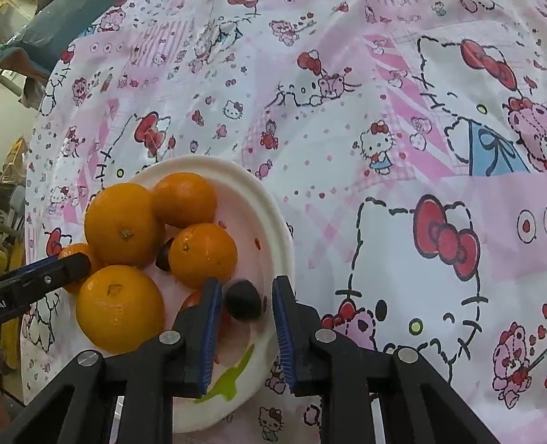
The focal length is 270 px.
<question>Quick one: depth of the spot at column 415, row 207?
a) 41.7 cm b) 23.4 cm c) 13.2 cm d) 74.2 cm</question>
<answer>c)</answer>
<question>Quick one: depth of the spot at column 425, row 23?
a) 3.1 cm b) 9.8 cm c) 5.5 cm d) 17.4 cm</question>
<answer>d)</answer>
<question>Quick one: depth of the spot at column 373, row 218?
a) 7.7 cm b) 13.9 cm</question>
<answer>b)</answer>
<question>Quick one: depth of the spot at column 174, row 74?
a) 27.1 cm b) 14.4 cm c) 4.1 cm d) 7.7 cm</question>
<answer>a)</answer>
<question>Quick one: depth of the spot at column 298, row 386?
a) 6.3 cm b) 12.1 cm</question>
<answer>a)</answer>
<question>Quick one: depth of the spot at column 87, row 163?
a) 25.5 cm b) 17.0 cm</question>
<answer>a)</answer>
<question>Please tell me the depth of the spot at column 371, row 346 as seen from the camera.
a) 22.1 cm b) 11.5 cm</question>
<answer>b)</answer>
<question>how far is the spot at column 298, row 386 from the spot at column 425, row 23 in real life
a) 28.5 cm b) 51.3 cm</question>
<answer>a)</answer>
